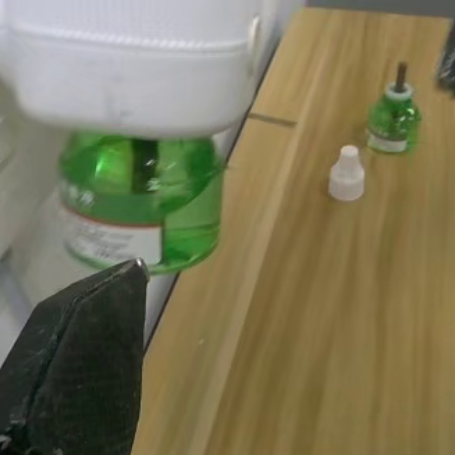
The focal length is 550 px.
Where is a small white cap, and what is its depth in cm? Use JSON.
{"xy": [348, 174], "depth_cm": 40.9}
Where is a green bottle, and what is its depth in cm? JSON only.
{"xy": [394, 118], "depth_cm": 43.9}
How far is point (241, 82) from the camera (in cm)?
14.0
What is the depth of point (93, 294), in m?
0.086
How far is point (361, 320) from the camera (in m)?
0.341
